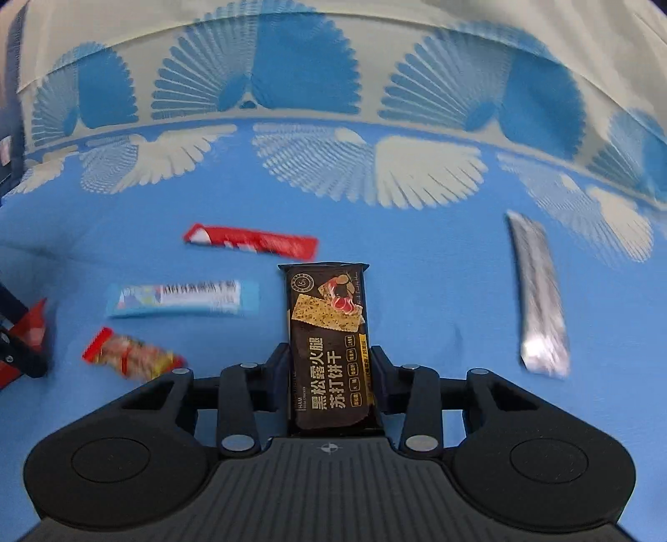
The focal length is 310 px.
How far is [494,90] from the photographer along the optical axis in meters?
0.277

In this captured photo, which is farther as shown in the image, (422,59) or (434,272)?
(422,59)

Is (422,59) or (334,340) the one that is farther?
(422,59)

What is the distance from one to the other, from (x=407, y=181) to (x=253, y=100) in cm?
20.5

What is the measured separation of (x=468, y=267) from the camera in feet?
0.686

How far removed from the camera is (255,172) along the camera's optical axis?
0.283 m

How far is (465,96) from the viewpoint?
0.289 m

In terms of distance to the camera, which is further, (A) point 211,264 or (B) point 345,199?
(B) point 345,199

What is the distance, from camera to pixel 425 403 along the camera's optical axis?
7.2 centimetres

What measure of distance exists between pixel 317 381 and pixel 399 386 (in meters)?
0.043

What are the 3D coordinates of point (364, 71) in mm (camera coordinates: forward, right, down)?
(290, 37, -231)

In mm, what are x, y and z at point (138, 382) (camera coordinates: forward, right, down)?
(141, -106, 56)

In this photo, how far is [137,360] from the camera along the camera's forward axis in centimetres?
14.8

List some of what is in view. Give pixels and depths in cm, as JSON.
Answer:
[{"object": "light blue bar", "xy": [179, 298], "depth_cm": 18.1}, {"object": "long red stick packet", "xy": [249, 242], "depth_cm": 21.4}, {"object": "dark brown cracker packet", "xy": [327, 346], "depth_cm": 13.7}, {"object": "blue tablecloth", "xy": [417, 259], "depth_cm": 21.3}, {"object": "silver stick packet", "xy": [540, 296], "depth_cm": 18.6}]

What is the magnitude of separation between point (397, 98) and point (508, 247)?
0.207m

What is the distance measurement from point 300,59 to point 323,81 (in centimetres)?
3.8

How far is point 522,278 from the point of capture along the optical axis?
199mm

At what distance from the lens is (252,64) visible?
290 mm
